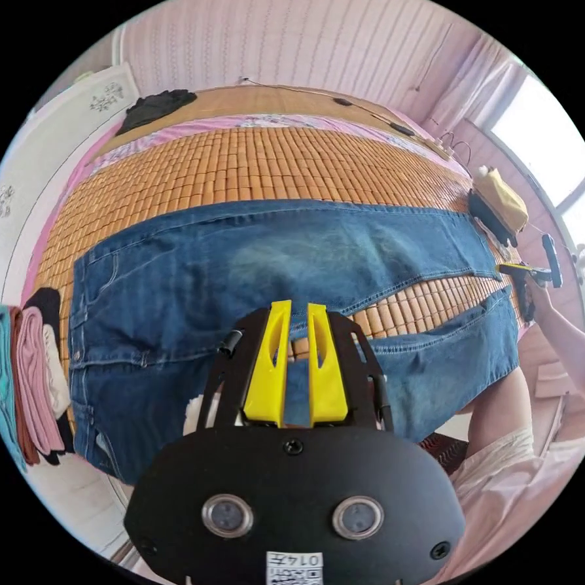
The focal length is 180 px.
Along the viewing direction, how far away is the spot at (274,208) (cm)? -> Roughly 27.9 centimeters.
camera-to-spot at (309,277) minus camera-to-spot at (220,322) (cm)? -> My estimate is 3.9 centimeters.
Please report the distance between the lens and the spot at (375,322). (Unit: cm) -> It's roughly 23.9 centimeters from the lens.
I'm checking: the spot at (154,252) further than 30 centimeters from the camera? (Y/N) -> N.
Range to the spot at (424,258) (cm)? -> 30.4 centimeters.
